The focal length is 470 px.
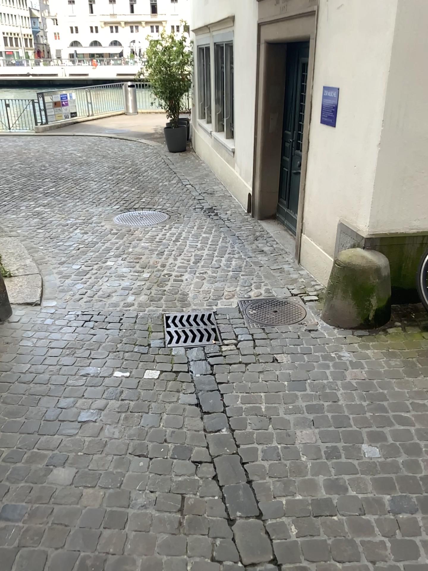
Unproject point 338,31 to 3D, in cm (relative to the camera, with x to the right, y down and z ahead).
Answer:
(88, -174, 334)

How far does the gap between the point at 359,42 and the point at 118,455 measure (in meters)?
2.88

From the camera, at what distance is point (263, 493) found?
6.42ft

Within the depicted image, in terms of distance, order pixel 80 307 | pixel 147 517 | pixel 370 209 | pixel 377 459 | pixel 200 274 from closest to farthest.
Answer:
pixel 147 517, pixel 377 459, pixel 370 209, pixel 80 307, pixel 200 274

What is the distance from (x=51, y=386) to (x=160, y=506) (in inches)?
42.7

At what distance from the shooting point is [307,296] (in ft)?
12.6

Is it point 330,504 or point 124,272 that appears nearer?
point 330,504

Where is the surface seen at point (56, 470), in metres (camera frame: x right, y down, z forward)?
(-0.68, 0.82, 2.05)

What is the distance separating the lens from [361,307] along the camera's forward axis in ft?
10.6

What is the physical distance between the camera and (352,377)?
2691 mm

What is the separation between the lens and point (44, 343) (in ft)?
10.2

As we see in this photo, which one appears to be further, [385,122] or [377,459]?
[385,122]

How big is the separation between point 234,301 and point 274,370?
1.07 meters

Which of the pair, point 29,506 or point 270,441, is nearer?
point 29,506

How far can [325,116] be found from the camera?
3.66 metres

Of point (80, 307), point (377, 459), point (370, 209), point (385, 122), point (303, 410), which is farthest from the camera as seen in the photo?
point (80, 307)

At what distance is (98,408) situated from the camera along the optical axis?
8.14 feet

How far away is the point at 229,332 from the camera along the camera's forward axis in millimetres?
3326

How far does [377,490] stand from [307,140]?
113 inches

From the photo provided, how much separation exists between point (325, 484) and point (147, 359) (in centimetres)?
138

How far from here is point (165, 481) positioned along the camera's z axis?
201 cm

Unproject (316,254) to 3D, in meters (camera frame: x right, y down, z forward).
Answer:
(0.90, -0.22, 4.14)

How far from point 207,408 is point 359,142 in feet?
6.73
